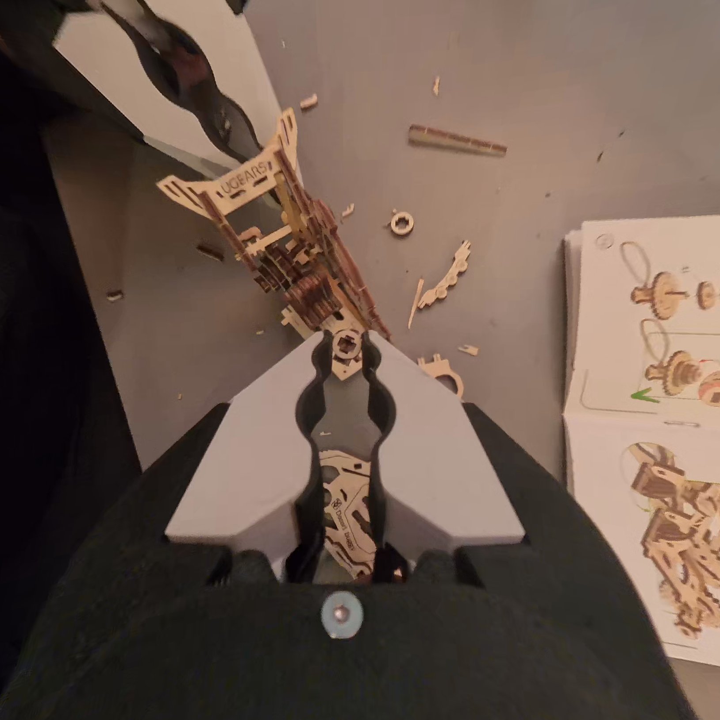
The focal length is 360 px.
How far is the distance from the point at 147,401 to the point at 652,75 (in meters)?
0.321

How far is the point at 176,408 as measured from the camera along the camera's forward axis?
20.5 centimetres

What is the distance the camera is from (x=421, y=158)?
203 millimetres

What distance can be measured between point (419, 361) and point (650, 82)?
180mm

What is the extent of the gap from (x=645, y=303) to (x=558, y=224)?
57mm

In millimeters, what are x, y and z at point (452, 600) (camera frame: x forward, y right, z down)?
(51, 13, 35)

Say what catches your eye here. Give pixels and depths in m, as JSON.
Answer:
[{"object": "wooden model", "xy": [289, 260], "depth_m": 0.160}]

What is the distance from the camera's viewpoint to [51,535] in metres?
0.210

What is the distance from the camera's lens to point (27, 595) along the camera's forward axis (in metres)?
0.210

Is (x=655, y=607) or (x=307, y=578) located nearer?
(x=655, y=607)

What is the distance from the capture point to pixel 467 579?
0.060m

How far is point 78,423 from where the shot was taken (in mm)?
217

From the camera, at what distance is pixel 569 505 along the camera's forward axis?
0.230ft

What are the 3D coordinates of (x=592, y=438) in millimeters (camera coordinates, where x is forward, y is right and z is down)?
(160, 102, 35)

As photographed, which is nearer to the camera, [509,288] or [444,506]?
[444,506]

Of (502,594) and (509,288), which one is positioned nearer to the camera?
(502,594)

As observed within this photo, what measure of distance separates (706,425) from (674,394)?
19 millimetres

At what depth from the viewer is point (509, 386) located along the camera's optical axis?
0.577 feet
